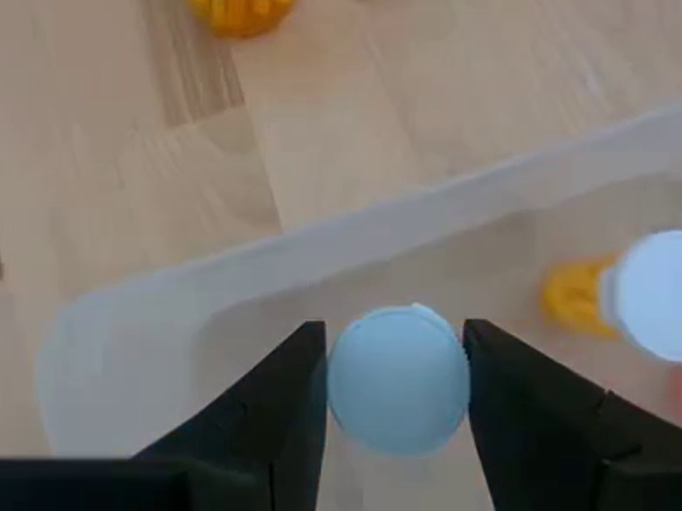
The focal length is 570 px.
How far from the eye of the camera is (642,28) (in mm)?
176

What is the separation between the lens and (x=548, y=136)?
0.18 meters

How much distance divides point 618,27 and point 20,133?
199 mm

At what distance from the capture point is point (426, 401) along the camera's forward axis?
10.1 centimetres

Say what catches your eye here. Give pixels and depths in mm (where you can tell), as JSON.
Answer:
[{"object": "bottle", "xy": [398, 377], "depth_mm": 102}, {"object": "clear bin", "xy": [126, 347]}]

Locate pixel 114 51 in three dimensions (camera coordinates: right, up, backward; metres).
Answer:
(-0.076, 0.069, -0.188)

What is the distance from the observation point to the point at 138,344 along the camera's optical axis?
18.1cm

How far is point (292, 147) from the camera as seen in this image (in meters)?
0.18

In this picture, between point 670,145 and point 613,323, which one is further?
point 670,145

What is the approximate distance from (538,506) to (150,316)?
0.14 meters

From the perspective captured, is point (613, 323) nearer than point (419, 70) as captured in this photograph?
Yes

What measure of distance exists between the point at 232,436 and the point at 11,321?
0.16 metres

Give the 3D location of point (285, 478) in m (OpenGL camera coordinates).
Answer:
(-0.006, -0.026, -0.066)

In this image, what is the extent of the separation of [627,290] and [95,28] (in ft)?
0.59

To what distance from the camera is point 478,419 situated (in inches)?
3.70

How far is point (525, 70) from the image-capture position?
178mm

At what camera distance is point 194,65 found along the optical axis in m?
0.19
